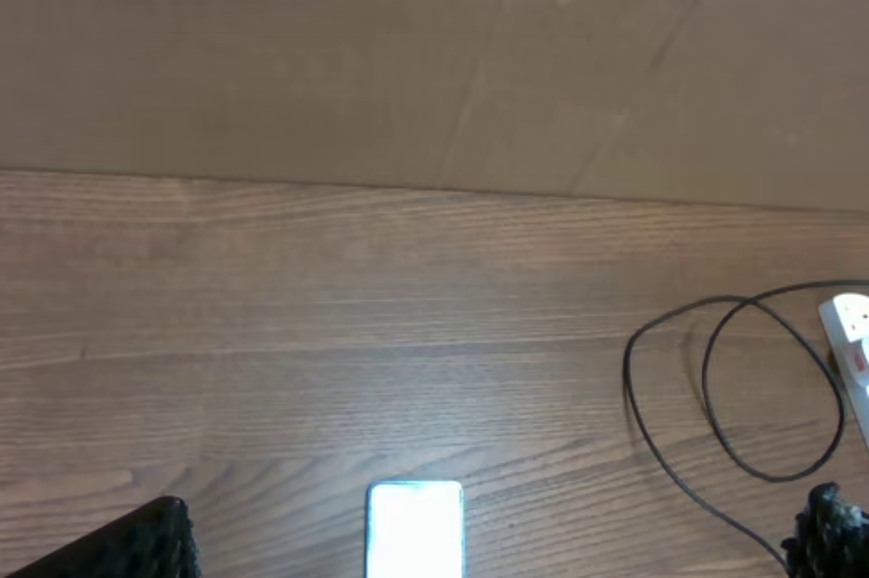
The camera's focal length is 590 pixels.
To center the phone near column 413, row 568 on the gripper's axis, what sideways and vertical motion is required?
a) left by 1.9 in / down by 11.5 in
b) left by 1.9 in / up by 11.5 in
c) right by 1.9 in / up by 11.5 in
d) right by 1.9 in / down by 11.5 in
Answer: a) left by 1.9 in / down by 11.5 in
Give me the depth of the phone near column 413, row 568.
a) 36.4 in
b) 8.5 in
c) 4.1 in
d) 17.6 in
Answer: d) 17.6 in
